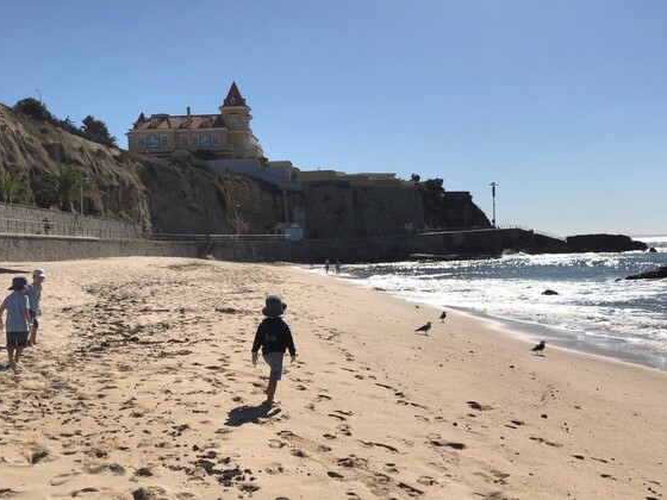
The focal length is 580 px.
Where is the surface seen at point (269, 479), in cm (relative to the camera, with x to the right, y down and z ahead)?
(-50, 180, 457)

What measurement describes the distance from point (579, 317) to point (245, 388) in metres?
16.6

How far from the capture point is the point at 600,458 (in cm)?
619

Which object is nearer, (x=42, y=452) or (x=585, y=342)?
(x=42, y=452)

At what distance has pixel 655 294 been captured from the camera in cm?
2995

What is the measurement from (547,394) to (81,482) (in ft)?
22.8

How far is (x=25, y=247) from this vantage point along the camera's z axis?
25179mm

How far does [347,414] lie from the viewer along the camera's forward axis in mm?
6566

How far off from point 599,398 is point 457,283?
3035cm

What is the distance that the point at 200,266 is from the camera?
3389 cm

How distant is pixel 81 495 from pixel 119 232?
5036cm

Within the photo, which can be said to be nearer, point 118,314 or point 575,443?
point 575,443

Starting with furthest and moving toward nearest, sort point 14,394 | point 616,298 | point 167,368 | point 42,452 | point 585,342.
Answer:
point 616,298 → point 585,342 → point 167,368 → point 14,394 → point 42,452

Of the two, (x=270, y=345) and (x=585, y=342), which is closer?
(x=270, y=345)

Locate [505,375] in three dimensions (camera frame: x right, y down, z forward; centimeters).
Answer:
(298, 218, 1018)

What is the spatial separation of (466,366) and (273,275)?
2086cm

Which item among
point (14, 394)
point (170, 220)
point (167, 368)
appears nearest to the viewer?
point (14, 394)

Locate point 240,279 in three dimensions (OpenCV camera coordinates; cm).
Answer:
(-428, 134, 2668)

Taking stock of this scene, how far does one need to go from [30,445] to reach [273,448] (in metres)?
2.03

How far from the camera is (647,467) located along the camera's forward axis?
6119mm

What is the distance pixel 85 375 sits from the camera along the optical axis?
717 cm

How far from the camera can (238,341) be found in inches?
401

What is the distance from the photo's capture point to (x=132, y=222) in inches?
2408
